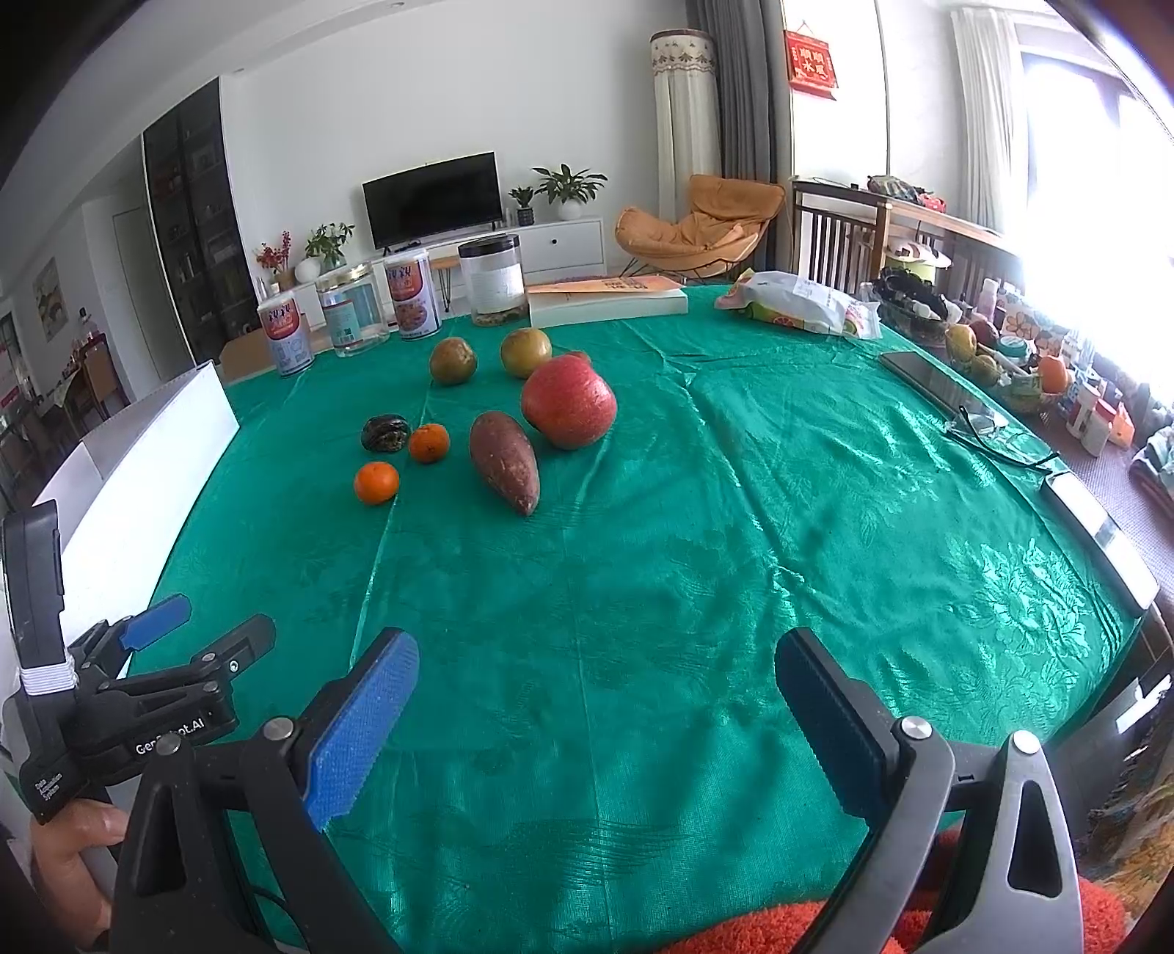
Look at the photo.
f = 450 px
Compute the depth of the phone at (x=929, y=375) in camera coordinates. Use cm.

39cm

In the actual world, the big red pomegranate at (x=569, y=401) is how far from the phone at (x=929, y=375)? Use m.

0.41m

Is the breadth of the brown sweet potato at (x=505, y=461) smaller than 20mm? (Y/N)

N

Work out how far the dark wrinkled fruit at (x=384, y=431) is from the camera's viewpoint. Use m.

0.34m

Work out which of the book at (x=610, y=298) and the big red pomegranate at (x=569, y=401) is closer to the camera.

the big red pomegranate

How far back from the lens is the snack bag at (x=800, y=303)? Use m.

0.47m

